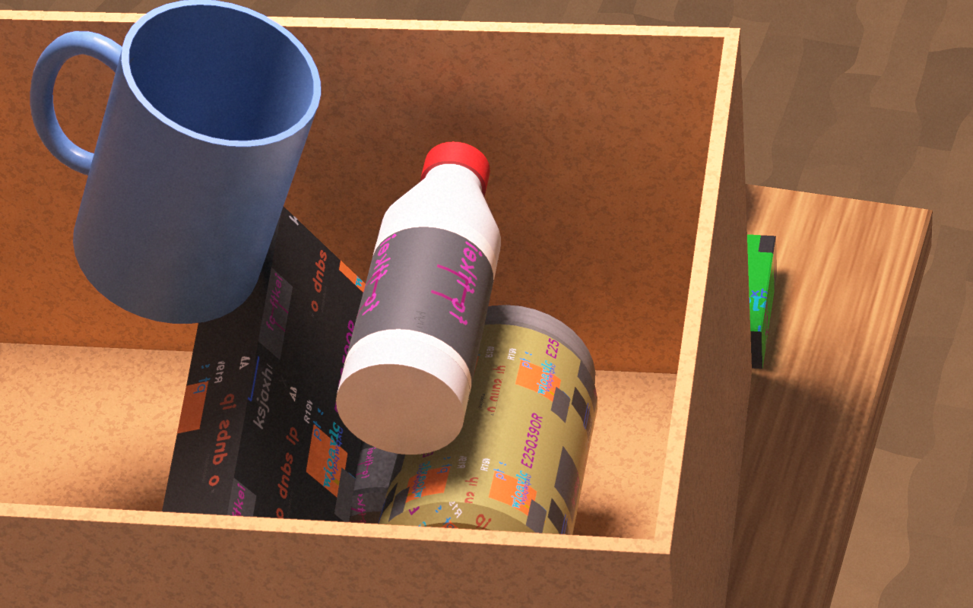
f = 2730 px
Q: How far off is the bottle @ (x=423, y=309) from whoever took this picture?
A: About 1136 mm.
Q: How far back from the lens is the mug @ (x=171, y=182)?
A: About 1121 mm.
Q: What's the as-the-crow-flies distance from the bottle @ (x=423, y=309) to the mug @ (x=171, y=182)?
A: About 116 mm.
